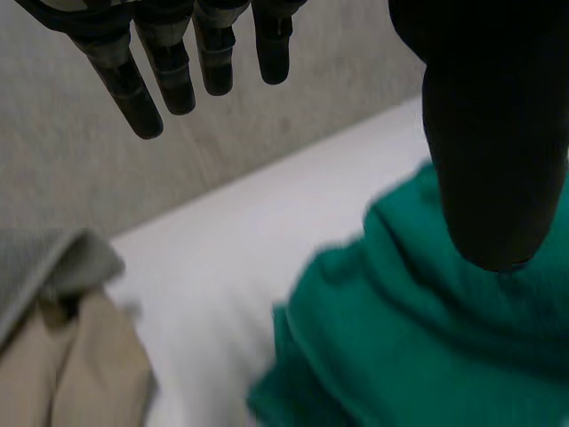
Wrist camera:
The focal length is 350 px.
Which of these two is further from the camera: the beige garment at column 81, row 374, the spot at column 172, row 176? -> The spot at column 172, row 176.
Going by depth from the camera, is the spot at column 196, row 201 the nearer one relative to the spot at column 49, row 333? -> No.
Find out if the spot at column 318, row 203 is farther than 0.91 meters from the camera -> No.
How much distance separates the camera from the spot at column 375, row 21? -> 0.840 meters.
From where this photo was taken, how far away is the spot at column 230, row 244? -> 0.493 meters.
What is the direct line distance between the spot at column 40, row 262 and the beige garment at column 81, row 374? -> 0.084 meters.
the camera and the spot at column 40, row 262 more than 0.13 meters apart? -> Yes.
